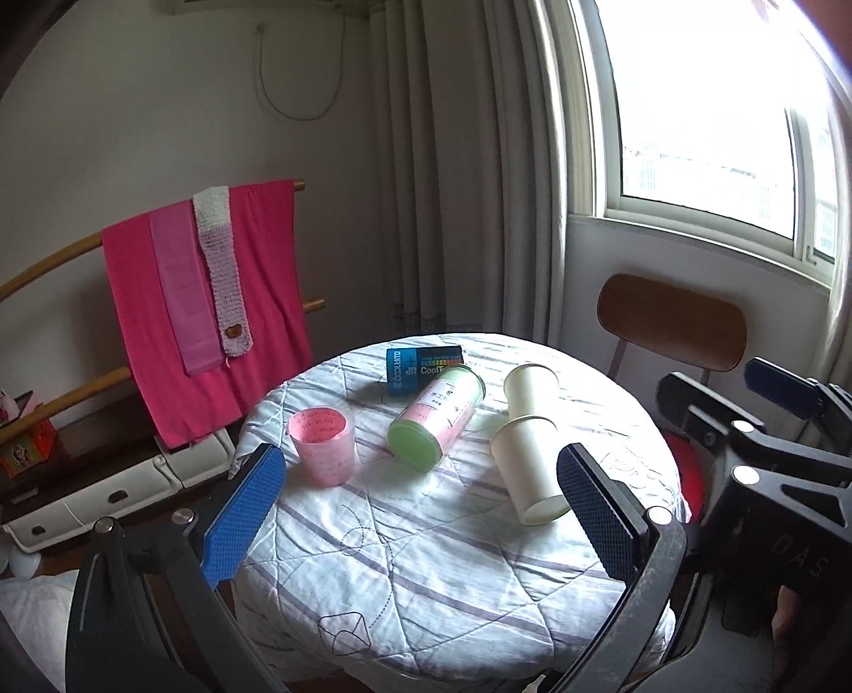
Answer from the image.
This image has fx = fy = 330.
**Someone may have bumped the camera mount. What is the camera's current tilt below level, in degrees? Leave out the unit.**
26

